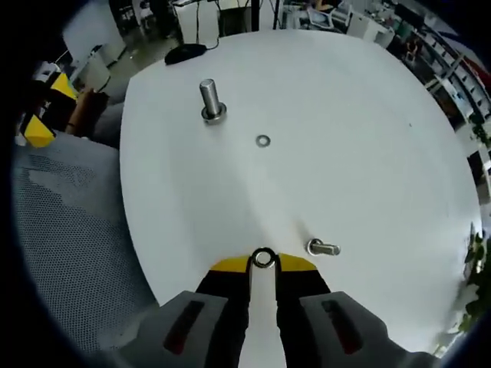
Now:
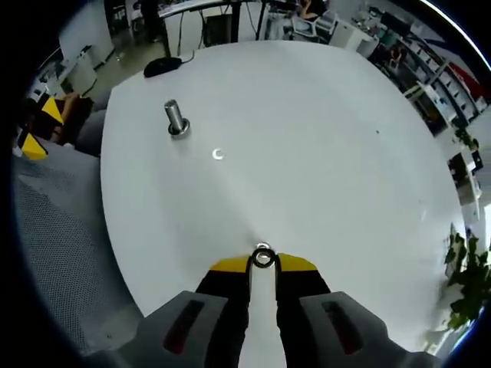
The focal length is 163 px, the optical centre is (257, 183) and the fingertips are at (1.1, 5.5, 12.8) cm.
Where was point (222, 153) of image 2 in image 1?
[267, 140]
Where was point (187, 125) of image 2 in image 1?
[223, 109]
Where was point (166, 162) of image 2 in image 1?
[200, 149]
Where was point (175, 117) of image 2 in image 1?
[211, 99]
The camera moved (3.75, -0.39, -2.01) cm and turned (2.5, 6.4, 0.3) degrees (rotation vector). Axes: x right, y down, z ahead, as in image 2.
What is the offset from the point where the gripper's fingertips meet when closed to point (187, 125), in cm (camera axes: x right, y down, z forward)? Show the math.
In image 1: (223, 109)
Lens distortion: too large to triangulate
Estimated depth ~ 22.7 cm
Right of the camera ~ -10.9 cm
Down from the camera ~ -9.1 cm
From the fingertips = (right, down, depth) - fingertips = (-10.9, -9.1, 22.7) - (1.1, 5.5, 12.8) = (-12.0, -14.6, 9.9) cm
Would the fingertips close on that exact spot? no
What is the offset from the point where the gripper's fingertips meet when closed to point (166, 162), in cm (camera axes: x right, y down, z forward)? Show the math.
In image 1: (200, 149)
Lens distortion: too large to triangulate
Estimated depth ~ 21.9 cm
Right of the camera ~ -13.7 cm
Down from the camera ~ -3.2 cm
From the fingertips = (right, down, depth) - fingertips = (-13.7, -3.2, 21.9) - (1.1, 5.5, 12.8) = (-14.8, -8.7, 9.1) cm
Would the fingertips close on that exact spot? no
